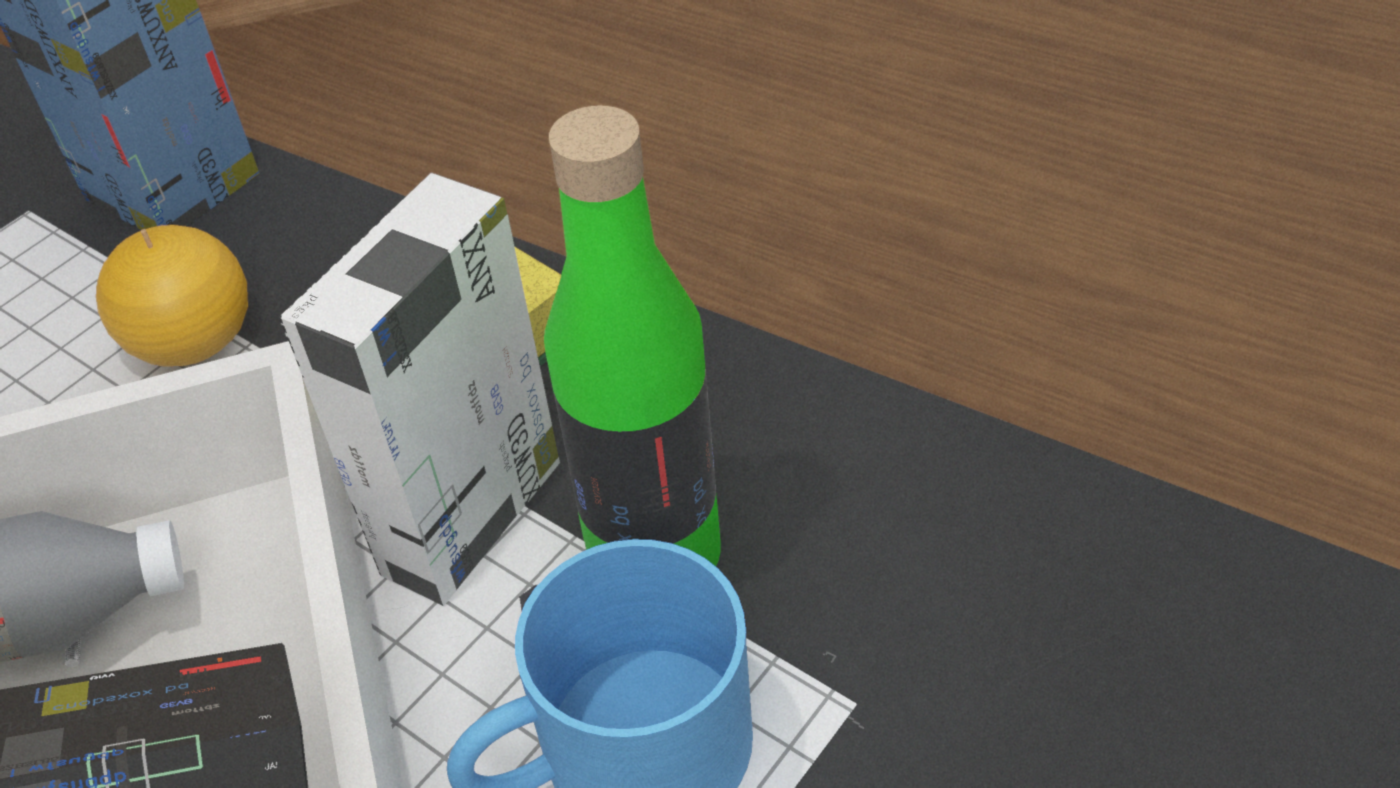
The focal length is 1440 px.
Question: How far is the bottle near (626,351) away from the mug near (625,671)?
[1] 0.154 m
[2] 0.104 m
Answer: [1] 0.154 m

Question: Can you tell how far the bottle near (626,351) is from the camera?
[1] 0.342 m
[2] 0.516 m
Answer: [2] 0.516 m

Question: what is distance of the box near (428,383) to the camera
[1] 0.559 m
[2] 0.331 m
Answer: [1] 0.559 m

Question: Tell me the distance from the viewpoint to pixel (122,482).
[1] 1.518 m
[2] 0.996 m
[3] 0.653 m
Answer: [3] 0.653 m

Question: So how far away from us is the mug near (625,671) in this picture?
[1] 0.274 m
[2] 0.126 m
[3] 0.598 m
Answer: [3] 0.598 m

